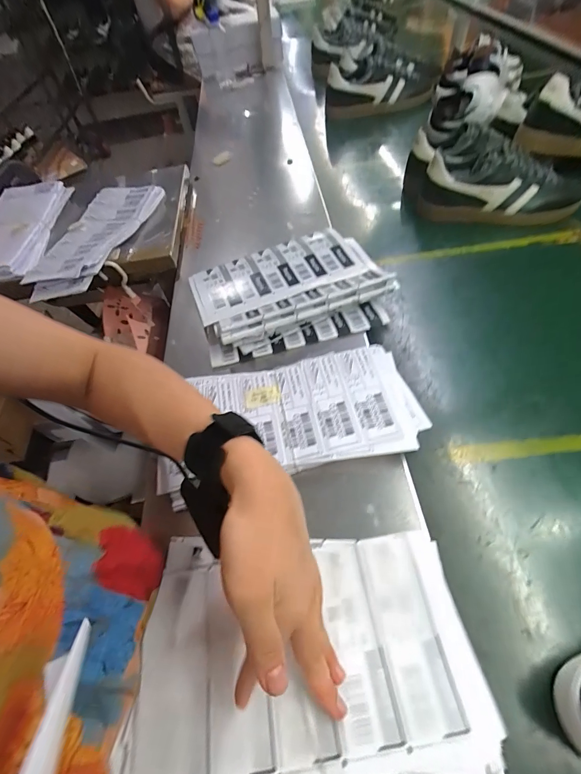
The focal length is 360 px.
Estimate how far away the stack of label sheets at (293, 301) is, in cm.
51.8
